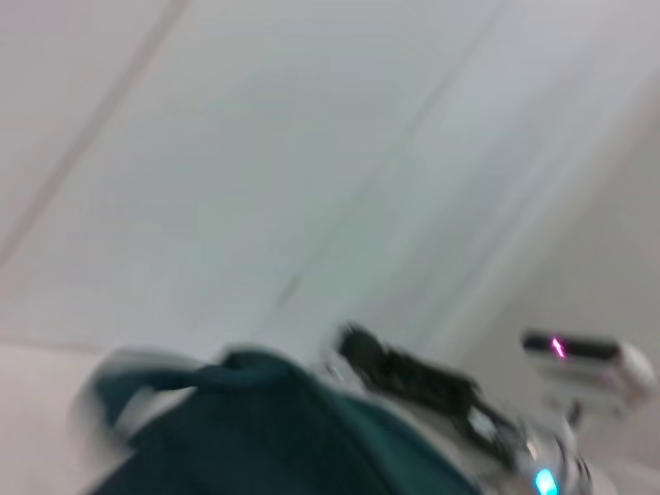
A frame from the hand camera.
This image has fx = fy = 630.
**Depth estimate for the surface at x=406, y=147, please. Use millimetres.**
814 mm.

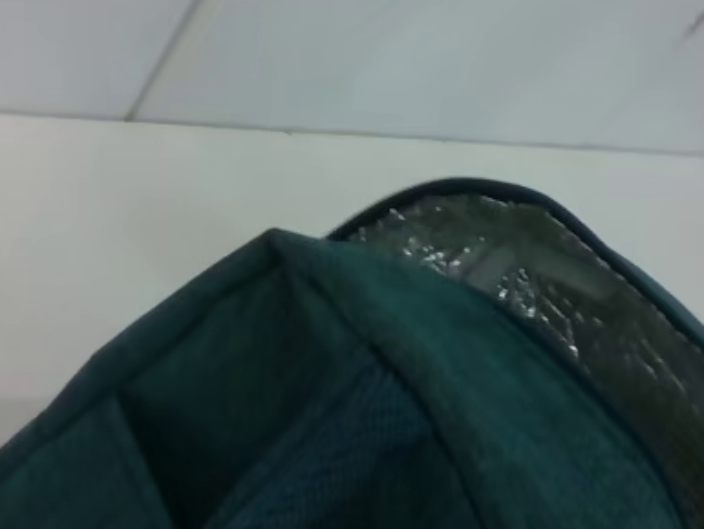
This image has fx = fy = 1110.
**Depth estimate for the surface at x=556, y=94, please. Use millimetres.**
708 mm.

